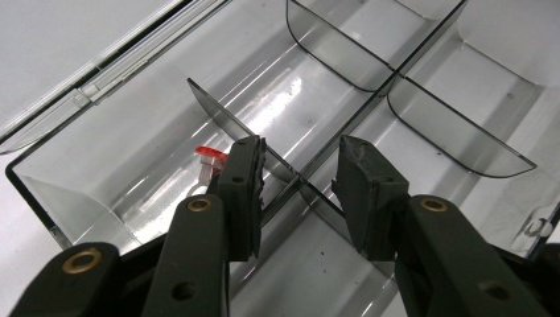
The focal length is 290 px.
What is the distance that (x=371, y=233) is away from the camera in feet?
0.233

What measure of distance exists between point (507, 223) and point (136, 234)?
0.155 m

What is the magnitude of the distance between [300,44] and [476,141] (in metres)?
0.092

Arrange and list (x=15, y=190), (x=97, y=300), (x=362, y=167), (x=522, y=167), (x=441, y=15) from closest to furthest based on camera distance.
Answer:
(x=97, y=300), (x=362, y=167), (x=522, y=167), (x=15, y=190), (x=441, y=15)

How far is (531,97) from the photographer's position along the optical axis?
13.9 cm

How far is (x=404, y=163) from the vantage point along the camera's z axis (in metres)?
0.127

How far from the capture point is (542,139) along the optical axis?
0.432ft

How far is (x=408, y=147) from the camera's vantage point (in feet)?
0.426

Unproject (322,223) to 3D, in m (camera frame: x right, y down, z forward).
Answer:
(0.018, 0.027, 0.119)

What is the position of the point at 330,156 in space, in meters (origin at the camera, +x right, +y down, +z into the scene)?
(0.023, -0.001, 0.129)

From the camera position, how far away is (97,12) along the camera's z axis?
0.161 metres

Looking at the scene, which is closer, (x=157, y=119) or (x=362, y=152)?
(x=362, y=152)

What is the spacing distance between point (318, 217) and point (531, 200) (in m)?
0.092

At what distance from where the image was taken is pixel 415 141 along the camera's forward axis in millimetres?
131

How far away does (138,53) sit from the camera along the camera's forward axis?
150mm

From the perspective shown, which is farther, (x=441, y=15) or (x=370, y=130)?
(x=441, y=15)

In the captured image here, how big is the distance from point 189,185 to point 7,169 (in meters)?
0.059

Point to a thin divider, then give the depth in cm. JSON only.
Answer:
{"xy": [218, 112], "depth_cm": 11.8}
